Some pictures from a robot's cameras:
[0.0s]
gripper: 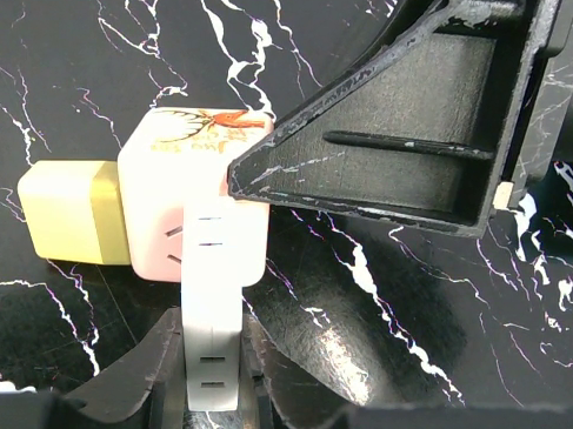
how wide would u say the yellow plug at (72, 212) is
0.040 m

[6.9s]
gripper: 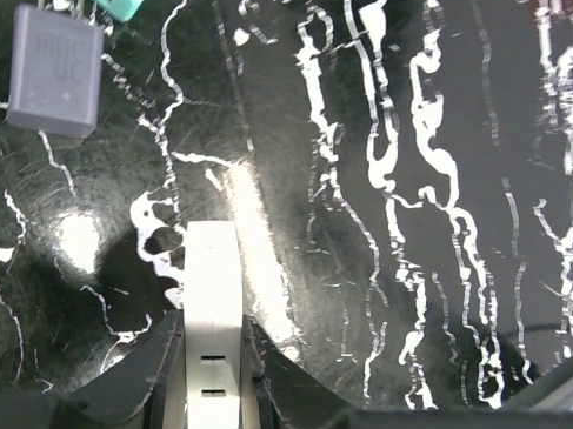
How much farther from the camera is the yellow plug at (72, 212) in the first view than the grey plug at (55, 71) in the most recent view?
0.032 m

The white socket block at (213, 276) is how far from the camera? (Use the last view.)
0.129 m

